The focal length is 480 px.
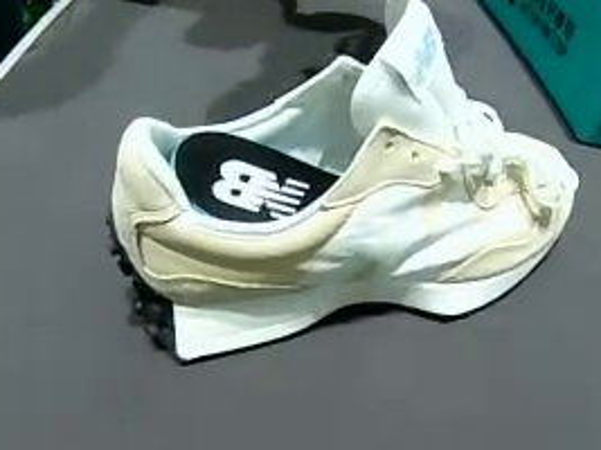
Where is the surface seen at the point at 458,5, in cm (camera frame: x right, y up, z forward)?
(21.9, 32.6, 61.4)

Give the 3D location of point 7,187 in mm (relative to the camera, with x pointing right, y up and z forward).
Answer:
(-243, 42, 347)

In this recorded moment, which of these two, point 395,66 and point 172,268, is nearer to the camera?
point 395,66

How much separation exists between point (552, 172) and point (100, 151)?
0.334 metres

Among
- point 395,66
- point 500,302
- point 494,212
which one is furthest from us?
point 500,302

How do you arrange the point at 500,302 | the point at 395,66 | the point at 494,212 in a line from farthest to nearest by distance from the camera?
the point at 500,302 → the point at 494,212 → the point at 395,66

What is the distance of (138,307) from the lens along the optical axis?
0.863 ft

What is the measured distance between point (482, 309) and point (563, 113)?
0.912ft

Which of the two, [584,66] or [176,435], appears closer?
[176,435]

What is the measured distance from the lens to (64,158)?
0.367m

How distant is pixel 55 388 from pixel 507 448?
9.96 inches

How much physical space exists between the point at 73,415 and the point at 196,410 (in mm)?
71

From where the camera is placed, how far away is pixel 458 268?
246 mm

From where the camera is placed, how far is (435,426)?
22.4cm

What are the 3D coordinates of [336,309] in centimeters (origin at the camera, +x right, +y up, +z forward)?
(2.0, -4.6, 26.1)

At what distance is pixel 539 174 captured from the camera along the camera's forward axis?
0.251 meters

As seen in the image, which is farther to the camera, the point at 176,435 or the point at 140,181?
the point at 176,435

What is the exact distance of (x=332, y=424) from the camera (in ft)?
0.738

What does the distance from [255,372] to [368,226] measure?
0.329ft

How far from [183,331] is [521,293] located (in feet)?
0.682

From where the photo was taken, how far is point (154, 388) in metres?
0.236

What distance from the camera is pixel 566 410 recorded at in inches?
8.99

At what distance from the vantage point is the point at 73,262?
11.55 inches
